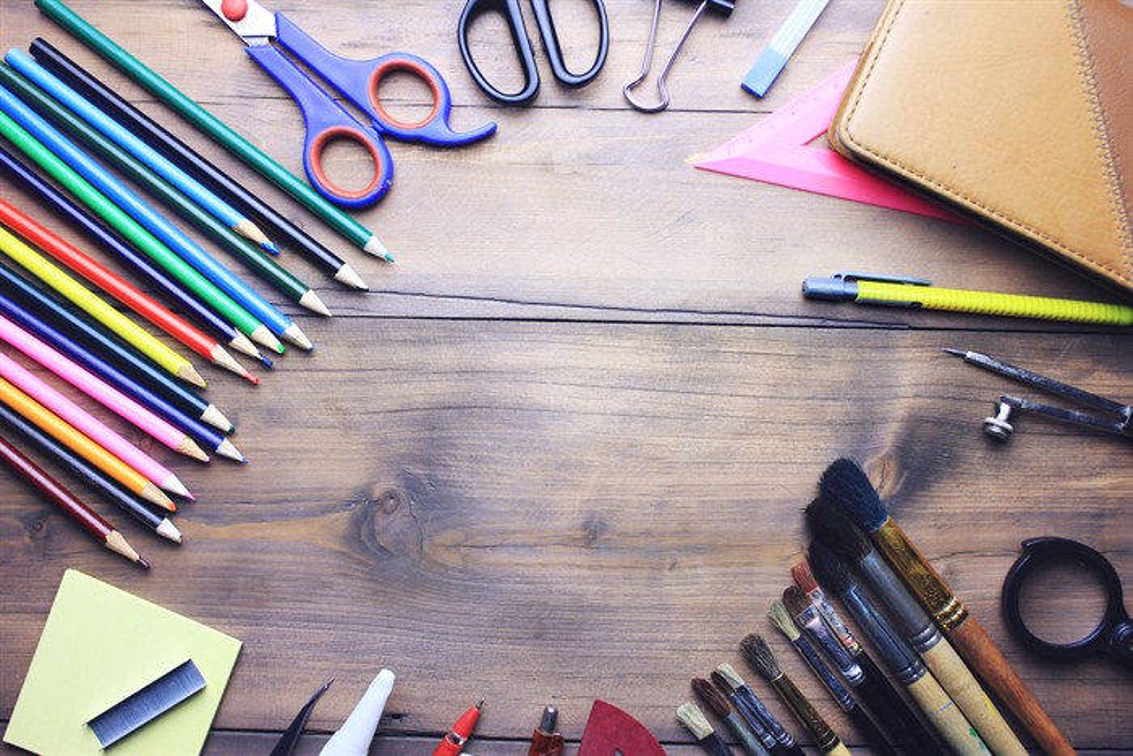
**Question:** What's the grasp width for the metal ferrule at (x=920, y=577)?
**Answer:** 12 mm

